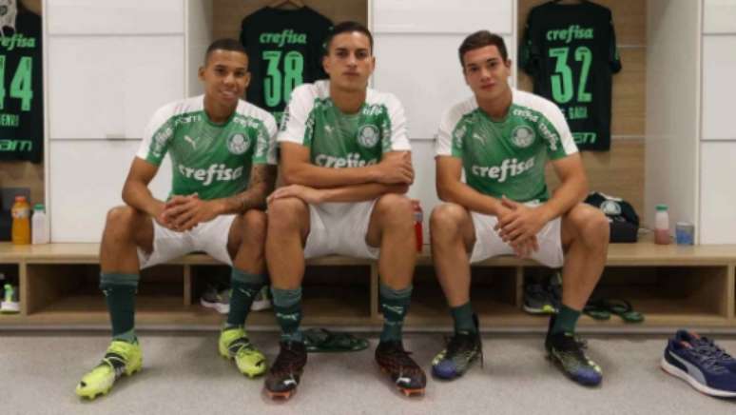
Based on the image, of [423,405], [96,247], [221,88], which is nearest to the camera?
[423,405]

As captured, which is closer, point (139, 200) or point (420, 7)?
point (139, 200)

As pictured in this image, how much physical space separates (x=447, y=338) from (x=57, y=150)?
6.41ft

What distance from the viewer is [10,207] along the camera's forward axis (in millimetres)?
3199

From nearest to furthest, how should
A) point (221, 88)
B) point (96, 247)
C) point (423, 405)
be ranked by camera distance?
1. point (423, 405)
2. point (221, 88)
3. point (96, 247)

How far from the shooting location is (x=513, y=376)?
2006mm

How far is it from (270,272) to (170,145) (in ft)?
2.16

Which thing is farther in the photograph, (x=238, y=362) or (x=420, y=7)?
(x=420, y=7)

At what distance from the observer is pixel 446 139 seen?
87.0 inches

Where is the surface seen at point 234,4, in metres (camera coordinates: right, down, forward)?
(-0.72, -1.10, 3.25)

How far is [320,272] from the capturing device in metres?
3.09

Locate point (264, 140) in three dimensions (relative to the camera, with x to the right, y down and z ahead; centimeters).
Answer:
(-38, -25, 221)

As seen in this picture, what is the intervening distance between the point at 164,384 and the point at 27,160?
75.3 inches

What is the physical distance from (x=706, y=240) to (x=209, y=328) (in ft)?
7.34

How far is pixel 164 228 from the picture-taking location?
215 cm

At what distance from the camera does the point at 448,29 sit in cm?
276

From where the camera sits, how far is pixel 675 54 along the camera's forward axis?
2.91 m

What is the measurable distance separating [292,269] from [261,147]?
527 mm

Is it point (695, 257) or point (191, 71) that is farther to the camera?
point (191, 71)

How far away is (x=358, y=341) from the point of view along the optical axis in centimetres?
231

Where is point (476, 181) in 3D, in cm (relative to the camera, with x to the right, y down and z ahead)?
(41, -10, 228)

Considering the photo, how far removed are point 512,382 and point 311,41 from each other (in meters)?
2.01

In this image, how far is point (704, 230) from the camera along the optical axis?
108 inches
